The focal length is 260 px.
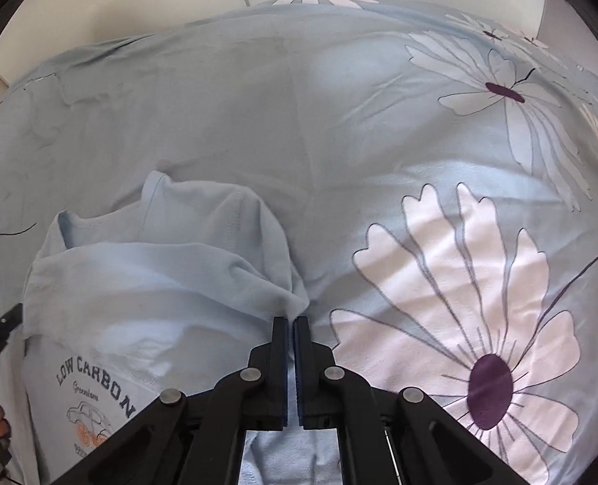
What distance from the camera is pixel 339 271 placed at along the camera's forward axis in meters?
0.143

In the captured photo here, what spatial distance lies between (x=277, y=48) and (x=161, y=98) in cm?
14.6

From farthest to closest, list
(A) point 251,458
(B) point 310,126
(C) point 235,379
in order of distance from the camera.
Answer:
(B) point 310,126 → (A) point 251,458 → (C) point 235,379

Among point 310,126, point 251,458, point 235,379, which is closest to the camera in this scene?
point 235,379

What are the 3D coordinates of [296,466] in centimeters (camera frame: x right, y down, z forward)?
(0.1, 12.9, 10.6)

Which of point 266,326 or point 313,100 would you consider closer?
point 266,326

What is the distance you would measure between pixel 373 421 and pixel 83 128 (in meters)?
0.473

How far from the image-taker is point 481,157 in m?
0.149

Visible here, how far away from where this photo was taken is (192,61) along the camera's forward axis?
25.3cm

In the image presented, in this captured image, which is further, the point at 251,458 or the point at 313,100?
the point at 313,100

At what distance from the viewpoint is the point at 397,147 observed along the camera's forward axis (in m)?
0.163

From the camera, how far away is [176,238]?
0.161 meters

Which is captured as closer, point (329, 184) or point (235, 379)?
point (235, 379)

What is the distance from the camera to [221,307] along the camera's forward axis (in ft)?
0.451

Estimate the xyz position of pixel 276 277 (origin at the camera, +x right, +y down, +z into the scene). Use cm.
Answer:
(-1.2, 1.9, 13.8)

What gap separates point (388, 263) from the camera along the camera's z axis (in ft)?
0.457

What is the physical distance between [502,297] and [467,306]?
0.027 meters

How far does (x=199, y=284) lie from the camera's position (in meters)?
0.139

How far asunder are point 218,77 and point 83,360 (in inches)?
11.91

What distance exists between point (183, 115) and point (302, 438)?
0.927 feet

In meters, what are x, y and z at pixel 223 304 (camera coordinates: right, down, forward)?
(-0.043, 0.035, 0.138)

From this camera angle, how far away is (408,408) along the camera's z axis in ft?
0.197

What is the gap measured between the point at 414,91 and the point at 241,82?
0.163m
